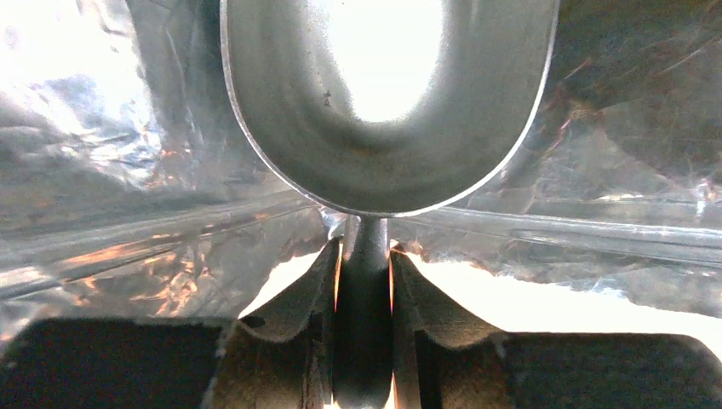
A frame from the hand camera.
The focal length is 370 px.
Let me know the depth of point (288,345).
Relative to the camera, point (288,345) sits at a depth of 50 millimetres.

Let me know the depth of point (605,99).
Relative to the camera, point (605,99) sits at a depth of 138 millimetres.

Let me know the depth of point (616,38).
Relative to the camera, point (616,38) sits at a depth of 130 millimetres.

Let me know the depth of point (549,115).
Relative to the camera, point (549,115) sits at a depth of 143 millimetres.

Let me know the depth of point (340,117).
Relative to the camera, point (340,117) sits at a depth of 138 millimetres.

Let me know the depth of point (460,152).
Relative to the camera, point (460,152) sits at a depth of 130 millimetres.

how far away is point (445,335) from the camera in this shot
Point (445,335) appears at a camera distance of 66 millimetres.

